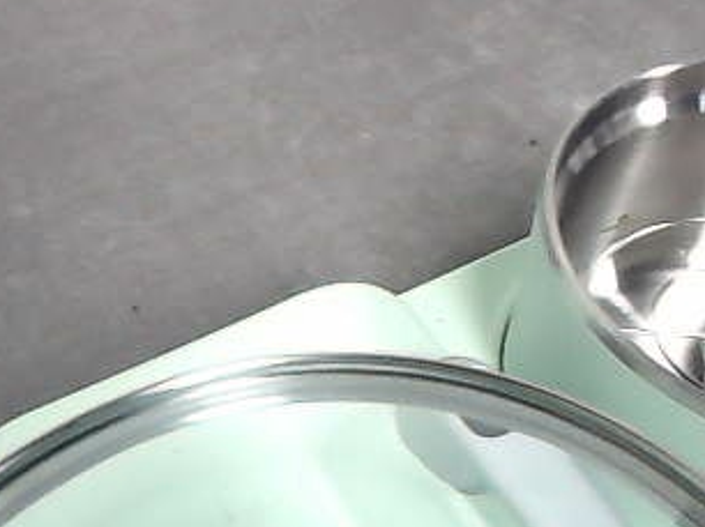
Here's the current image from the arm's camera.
The z-distance from the camera to point (x=282, y=339) is 14 inches.
Relative to the camera, point (x=337, y=215) is deeper than point (x=381, y=491) by 7 inches.
Measured from the camera, point (x=471, y=203) is 20 inches away.
A string stretched from point (x=51, y=364) to point (x=381, y=491) would measure 7 inches.
Point (x=226, y=247) lies at roughly 19 inches from the camera.
Between point (x=51, y=364) and point (x=104, y=150), the one that comes first in depth is point (x=51, y=364).
Point (x=471, y=203) and point (x=104, y=150) are 7 inches apart.
